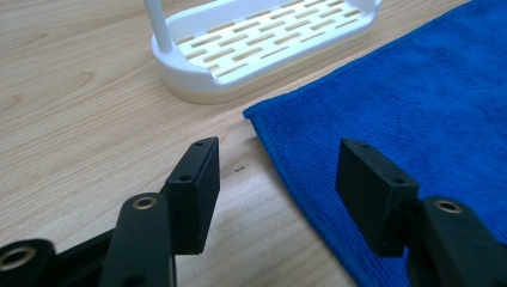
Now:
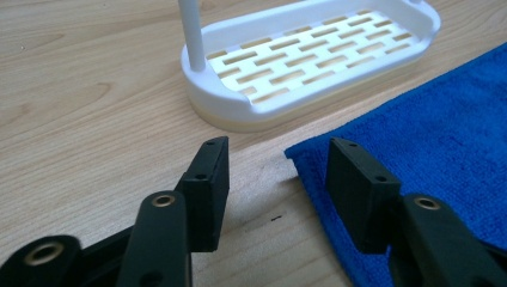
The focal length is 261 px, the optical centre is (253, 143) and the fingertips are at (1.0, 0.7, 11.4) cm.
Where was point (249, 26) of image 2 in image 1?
[212, 13]
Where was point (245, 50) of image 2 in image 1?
[211, 34]
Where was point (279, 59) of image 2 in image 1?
[240, 39]
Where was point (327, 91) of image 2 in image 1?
[282, 63]
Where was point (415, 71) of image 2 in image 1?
[366, 42]
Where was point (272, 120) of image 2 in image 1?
[234, 91]
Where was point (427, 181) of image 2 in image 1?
[369, 131]
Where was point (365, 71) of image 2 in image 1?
[316, 43]
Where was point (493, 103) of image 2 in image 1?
[431, 65]
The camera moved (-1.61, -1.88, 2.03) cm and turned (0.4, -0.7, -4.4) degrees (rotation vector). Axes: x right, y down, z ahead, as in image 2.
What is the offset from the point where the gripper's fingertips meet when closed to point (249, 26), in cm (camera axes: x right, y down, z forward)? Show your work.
In image 1: (212, 13)
Lens distortion: small
With the camera's turn undone = (212, 13) rotated by (-0.4, 0.7, 4.4) degrees = (225, 13)
Parallax in x = 225 − 249 = -24 px
Pixels from centre = 225 − 253 = -28 px
Depth = (focal length × move right − pixels from centre × move ahead) / parallax = (261 × (-1.61) − (-28) × 2.03) / (-24) = (-420.21 − (-56.84)) / (-24) = -363.37 / (-24) = 15.1 cm
Right of the camera = (x − centre x) × depth / focal length = (249 − 253) × 15.1 / 261 = -0.2 cm
Down from the camera = (y − centre y) × depth / focal length = (26 − 143) × 15.1 / 261 = -6.8 cm
Offset = (right, down, depth) − fingertips = (-0.2, -6.8, 15.1) − (1.0, 0.7, 11.4) = (-1.2, -7.5, 3.7) cm
Between the fingers? no
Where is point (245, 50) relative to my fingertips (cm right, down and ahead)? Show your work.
In image 1: (211, 34)
Lens distortion: small
With the camera's turn undone = (211, 34) rotated by (-0.4, 0.7, 4.4) degrees = (223, 34)
Parallax in x = 223 − 245 = -22 px
Pixels from centre = 223 − 253 = -30 px
Depth = (focal length × move right − pixels from centre × move ahead) / parallax = (261 × (-1.61) − (-30) × 2.03) / (-22) = (-420.21 − (-60.9)) / (-22) = -359.31 / (-22) = 16.3 cm
Right of the camera = (x − centre x) × depth / focal length = (245 − 253) × 16.3 / 261 = -0.5 cm
Down from the camera = (y − centre y) × depth / focal length = (50 − 143) × 16.3 / 261 = -5.8 cm
Offset = (right, down, depth) − fingertips = (-0.5, -5.8, 16.3) − (1.0, 0.7, 11.4) = (-1.5, -6.5, 4.9) cm
Between the fingers? no
